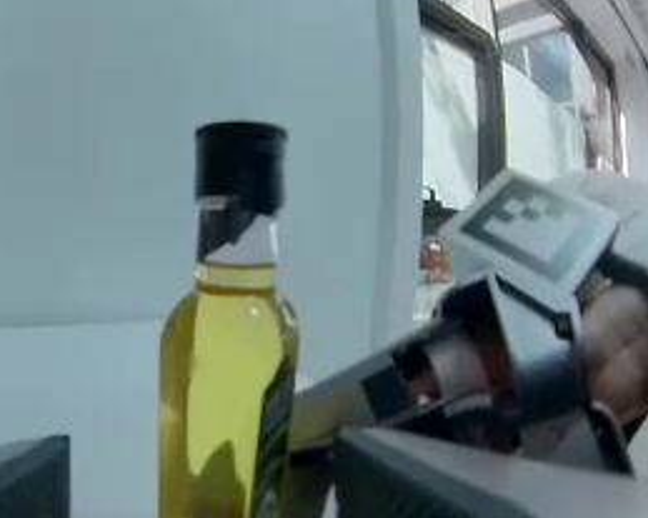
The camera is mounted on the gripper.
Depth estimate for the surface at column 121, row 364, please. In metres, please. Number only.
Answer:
0.385
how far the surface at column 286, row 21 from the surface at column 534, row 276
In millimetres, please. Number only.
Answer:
709
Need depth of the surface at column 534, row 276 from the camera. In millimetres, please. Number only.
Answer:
162
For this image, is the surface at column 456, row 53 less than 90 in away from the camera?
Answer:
Yes
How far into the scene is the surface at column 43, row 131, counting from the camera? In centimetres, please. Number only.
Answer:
43.3
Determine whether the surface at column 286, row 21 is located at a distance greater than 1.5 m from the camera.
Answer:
No
